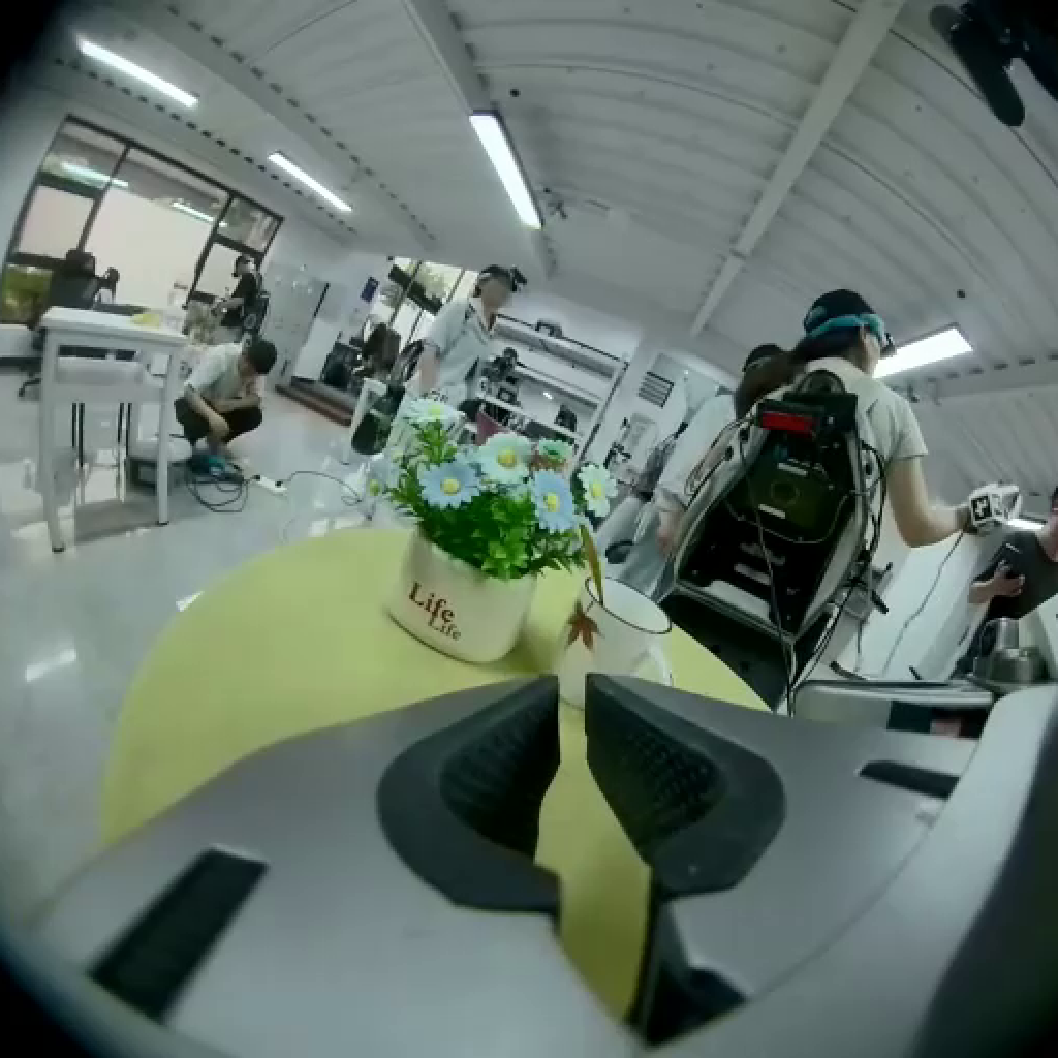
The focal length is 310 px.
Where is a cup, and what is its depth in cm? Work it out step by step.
Pixel: (616, 633)
Endpoints: (561, 644), (663, 640)
Size in pixels = √((663 − 561)² + (644 − 640)²) = 102 px
Physical size ≈ 7.8 cm
Depth = focal length × physical size ÷ size in pixels = 310 × 7.8 ÷ 102 = 23.7 cm
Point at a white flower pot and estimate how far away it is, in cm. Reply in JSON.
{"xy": [459, 612], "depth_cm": 23.8}
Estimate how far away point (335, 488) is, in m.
2.086
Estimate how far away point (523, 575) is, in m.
0.250
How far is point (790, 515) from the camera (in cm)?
49.8
